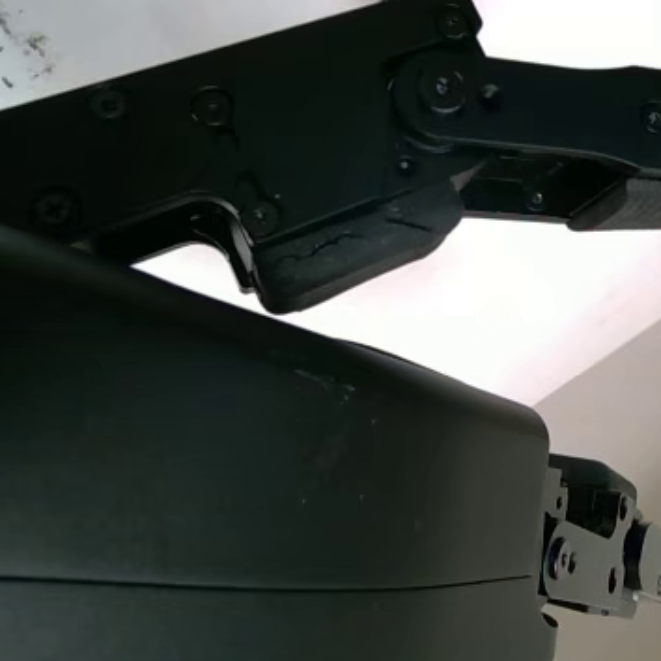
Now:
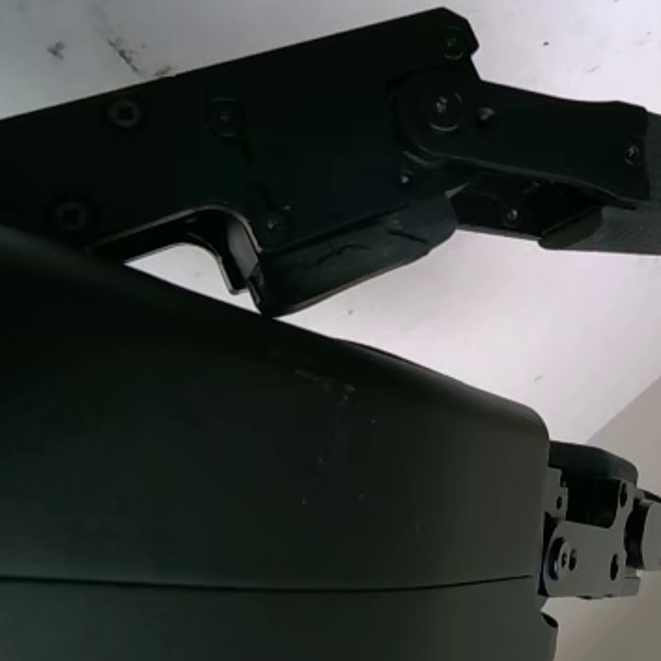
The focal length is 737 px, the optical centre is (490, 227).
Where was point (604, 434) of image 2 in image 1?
hidden
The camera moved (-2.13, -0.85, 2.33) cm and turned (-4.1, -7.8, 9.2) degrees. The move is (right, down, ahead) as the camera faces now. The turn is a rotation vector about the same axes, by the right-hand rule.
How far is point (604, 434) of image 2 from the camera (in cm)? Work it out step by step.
In image 1: hidden, so can't triangulate
Depth: about 62.3 cm
